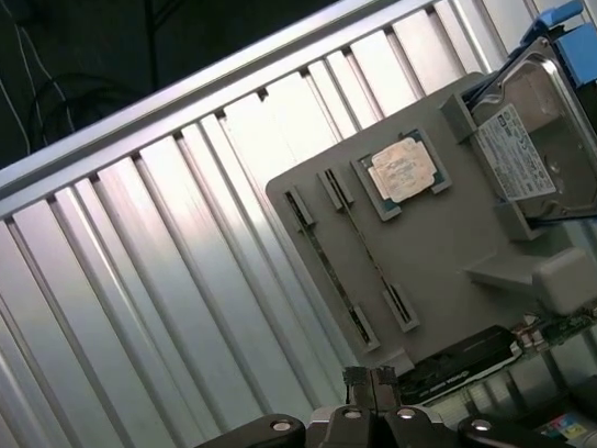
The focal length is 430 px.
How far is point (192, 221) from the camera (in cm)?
36.4
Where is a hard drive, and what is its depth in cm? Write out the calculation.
Pixel: (559, 152)
Endpoints: (513, 60), (592, 217)
Apparent size = √((592 − 513)² + (217 − 60)²) = 176 px
True size ≈ 10.1 cm
Distance from the camera = focal length × true size ÷ apparent size = 430 × 10.1 ÷ 176 = 24.7 cm
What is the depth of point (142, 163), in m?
0.365
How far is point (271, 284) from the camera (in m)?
0.366
